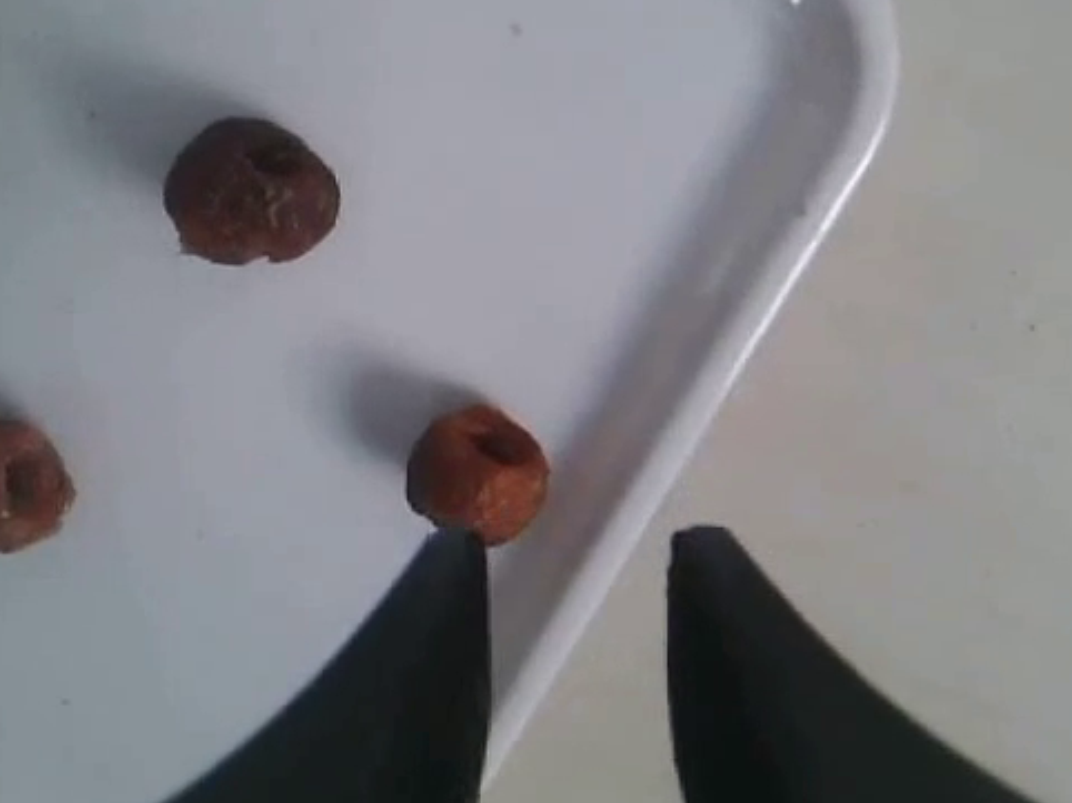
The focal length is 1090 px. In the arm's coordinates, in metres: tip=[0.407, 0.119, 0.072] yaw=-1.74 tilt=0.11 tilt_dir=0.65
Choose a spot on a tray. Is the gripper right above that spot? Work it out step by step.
Tray: pixel (588, 65)
Where the gripper would land: (607, 352)
Offset right in the image ≈ -0.005 m
Offset up in the image ≈ 0.053 m
Image right, in the arm's axes = (cos(yaw), sin(yaw)) = (cos(-1.74), sin(-1.74)) = (-0.168, -0.986)
Image up, in the arm's axes = (-sin(yaw), cos(yaw)) = (0.986, -0.168)
Move = offset right × image right + offset up × image up = -0.005 × (-0.168, -0.986) + 0.053 × (0.986, -0.168) = (0.053, -0.004) m
Target = tip + move = (0.407, 0.119) + (0.053, -0.004) = (0.460, 0.115) m
Distance to move = √(0.053² + (-0.004)²) = 0.053 m
Lined up (within 0.02 m)? 0.053 ≥ 0.02, so no
